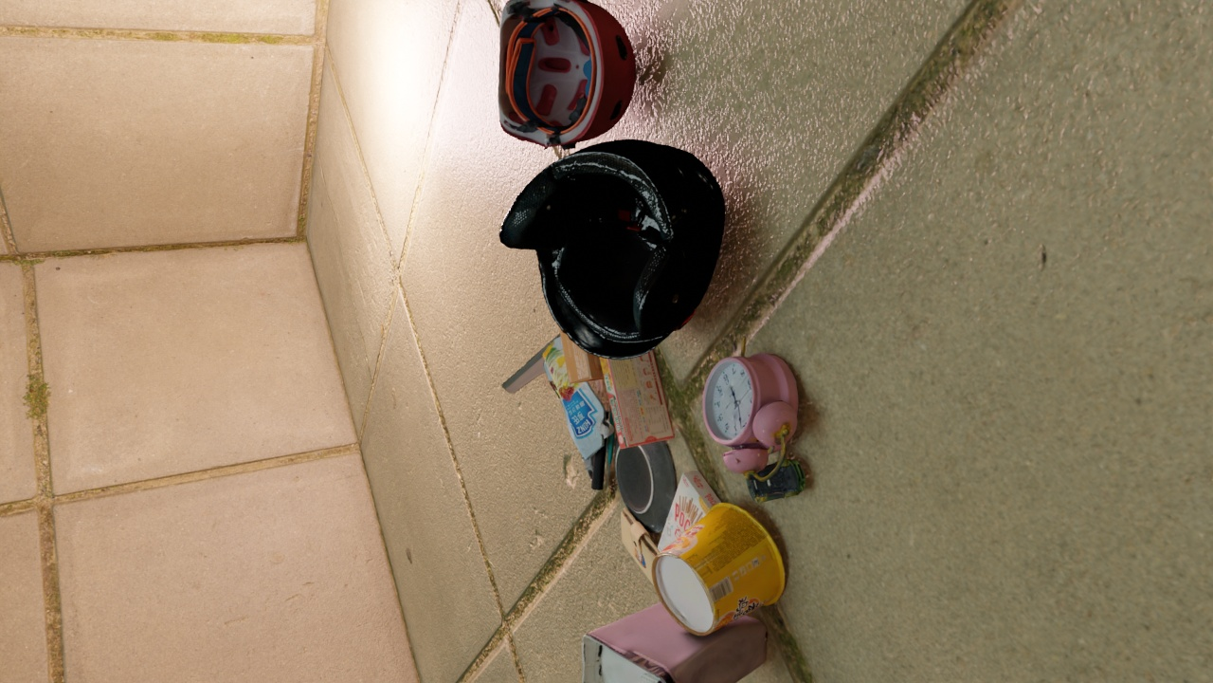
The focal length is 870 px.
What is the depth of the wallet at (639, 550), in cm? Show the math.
Edges: (623, 509), (651, 583)
True size ≈ 12.1 cm
Size in pixels = sqrt((651 - 623)^2 + (583 - 509)^2) = 79 px
Depth = focal length * true size / size in pixels = 870 * 12.1 / 79 = 133.3 cm
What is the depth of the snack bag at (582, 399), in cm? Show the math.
Edges: (555, 337), (601, 448)
True size ≈ 19.2 cm
Size in pixels = sqrt((601 - 555)^2 + (448 - 337)^2) = 120 px
Depth = focal length * true size / size in pixels = 870 * 19.2 / 120 = 139.2 cm
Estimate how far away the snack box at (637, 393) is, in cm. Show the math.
Edges: (628, 358), (648, 443)
True size ≈ 12.4 cm
Size in pixels = sqrt((648 - 628)^2 + (443 - 358)^2) = 87 px
Depth = focal length * true size / size in pixels = 870 * 12.4 / 87 = 124.0 cm
